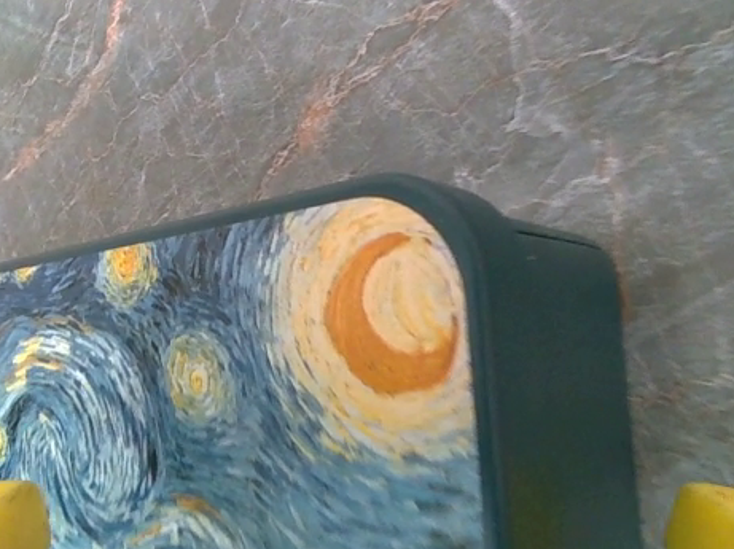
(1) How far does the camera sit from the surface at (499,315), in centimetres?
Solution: 7
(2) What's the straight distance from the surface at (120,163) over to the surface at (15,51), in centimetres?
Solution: 10
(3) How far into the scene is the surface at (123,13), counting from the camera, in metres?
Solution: 0.24
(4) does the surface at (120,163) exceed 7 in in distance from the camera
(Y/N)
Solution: Y
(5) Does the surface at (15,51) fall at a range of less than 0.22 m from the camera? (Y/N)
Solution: N
